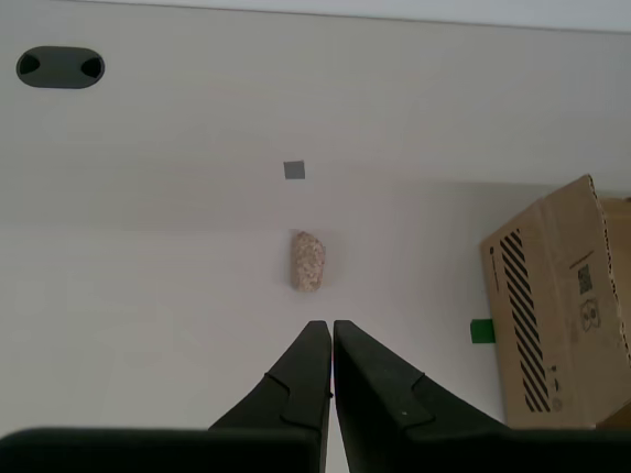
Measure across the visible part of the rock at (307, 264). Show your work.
Physical size ~ 6.1 cm
Edges: (307, 232), (307, 292)
Apparent size = 292 - 232 = 60 px
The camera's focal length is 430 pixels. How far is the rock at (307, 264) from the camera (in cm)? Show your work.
Depth = focal length * physical size / apparent size = 430 * 6.1 / 60 = 43.7 cm
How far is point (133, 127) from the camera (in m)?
0.48
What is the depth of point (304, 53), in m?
0.53
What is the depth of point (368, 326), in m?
0.43
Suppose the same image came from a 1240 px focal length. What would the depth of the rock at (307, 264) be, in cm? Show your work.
Depth = focal length * physical size / apparent size = 1240 * 6.1 / 60 = 126.1 cm
